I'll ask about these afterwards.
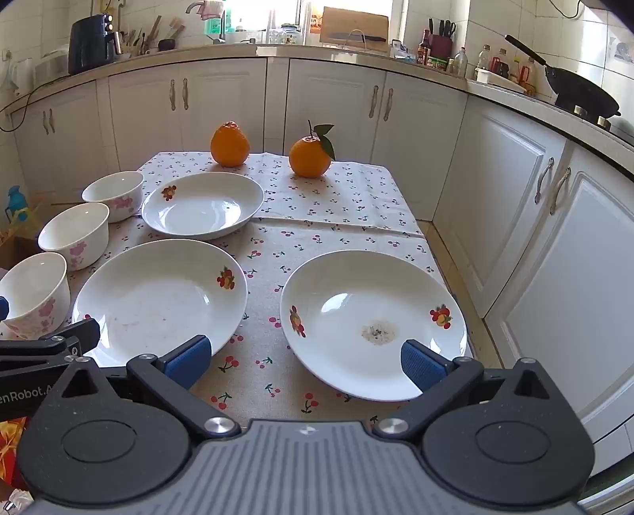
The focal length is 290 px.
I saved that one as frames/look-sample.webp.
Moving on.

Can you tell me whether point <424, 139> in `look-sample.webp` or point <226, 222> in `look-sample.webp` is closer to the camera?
point <226, 222> in `look-sample.webp`
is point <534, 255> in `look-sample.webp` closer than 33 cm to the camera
no
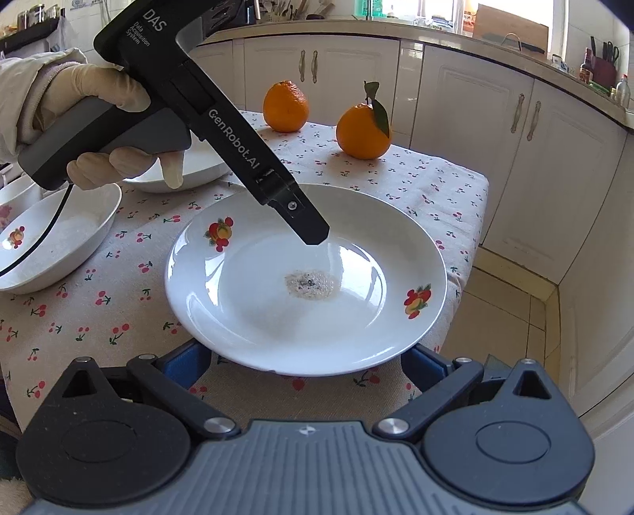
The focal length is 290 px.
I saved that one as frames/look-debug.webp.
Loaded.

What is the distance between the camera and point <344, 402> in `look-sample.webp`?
23 cm
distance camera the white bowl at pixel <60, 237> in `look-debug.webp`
24 cm
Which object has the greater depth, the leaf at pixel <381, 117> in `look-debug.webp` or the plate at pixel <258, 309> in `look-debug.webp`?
the leaf
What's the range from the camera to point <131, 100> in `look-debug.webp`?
11 cm
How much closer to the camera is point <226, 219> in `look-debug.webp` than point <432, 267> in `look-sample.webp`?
18 cm
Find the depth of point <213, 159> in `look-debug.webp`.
38 cm
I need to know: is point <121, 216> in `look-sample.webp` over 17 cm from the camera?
yes
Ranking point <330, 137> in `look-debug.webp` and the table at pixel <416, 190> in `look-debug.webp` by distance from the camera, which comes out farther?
point <330, 137> in `look-debug.webp`
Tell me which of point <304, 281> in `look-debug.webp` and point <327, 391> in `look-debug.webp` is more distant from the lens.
point <304, 281> in `look-debug.webp`
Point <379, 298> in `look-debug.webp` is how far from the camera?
18 cm
